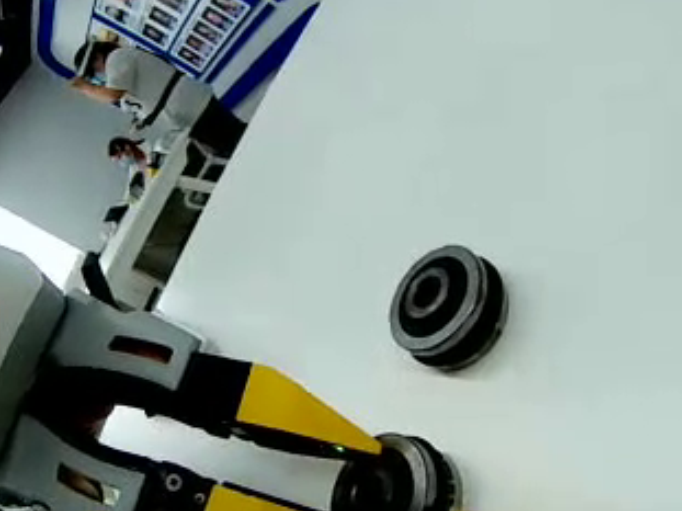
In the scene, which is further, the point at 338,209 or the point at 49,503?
the point at 338,209

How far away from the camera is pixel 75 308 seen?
0.15 m

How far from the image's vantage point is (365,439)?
132mm

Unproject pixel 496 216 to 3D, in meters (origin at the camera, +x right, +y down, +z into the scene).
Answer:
(0.063, -0.017, 0.182)

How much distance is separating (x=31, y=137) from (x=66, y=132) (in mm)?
348

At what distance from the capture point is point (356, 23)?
20.82 inches

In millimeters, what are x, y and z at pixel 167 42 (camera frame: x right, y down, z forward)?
(-1206, -1598, 2990)

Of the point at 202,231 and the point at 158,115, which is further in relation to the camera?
the point at 158,115

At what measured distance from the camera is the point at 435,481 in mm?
119

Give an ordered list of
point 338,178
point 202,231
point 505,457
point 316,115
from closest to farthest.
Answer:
point 505,457 → point 338,178 → point 316,115 → point 202,231

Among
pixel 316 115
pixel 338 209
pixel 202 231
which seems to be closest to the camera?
pixel 338 209

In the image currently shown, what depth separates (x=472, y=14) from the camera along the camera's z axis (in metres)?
0.29

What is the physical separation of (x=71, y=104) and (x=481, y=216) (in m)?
4.51

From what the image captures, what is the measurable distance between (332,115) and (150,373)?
319mm

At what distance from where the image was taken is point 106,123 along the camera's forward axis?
3777 mm

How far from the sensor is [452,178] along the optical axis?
0.716ft

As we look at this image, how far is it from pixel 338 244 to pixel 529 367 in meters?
0.16

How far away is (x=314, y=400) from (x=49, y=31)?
4.31m

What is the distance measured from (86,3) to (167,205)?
2.06 m

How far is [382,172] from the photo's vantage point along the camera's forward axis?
10.92 inches

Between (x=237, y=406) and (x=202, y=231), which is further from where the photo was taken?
(x=202, y=231)

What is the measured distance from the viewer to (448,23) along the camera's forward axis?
12.43 inches

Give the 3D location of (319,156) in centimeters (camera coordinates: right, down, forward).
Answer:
(-1.7, -8.2, 38.0)
